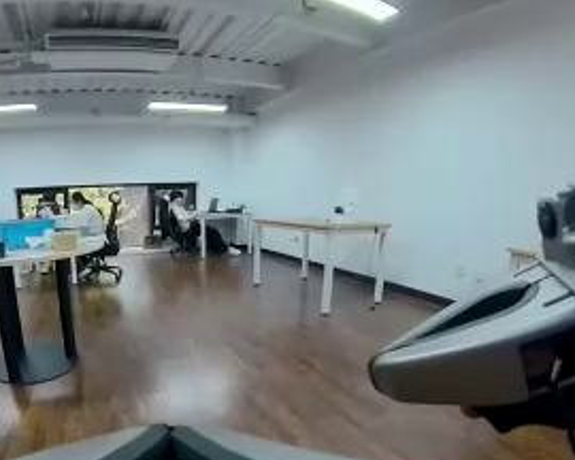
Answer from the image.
Could you work out the distance between the surface at (269,282) and the surface at (41,192)?
4.32 metres

Out of the surface at (373,273) and the surface at (282,207), which one is the farther away?
I think the surface at (282,207).

How far do you reckon the surface at (373,273) is from the surface at (90,133)?
I'd say 5.08 metres.

Does the surface at (269,282) or the surface at (90,133) sit farther from the camera?
The surface at (90,133), by depth.

The surface at (41,192) — depth?
4.57 metres from the camera.

distance from the surface at (282,207) to the surface at (113,165)?
It comes to 3.13 metres.

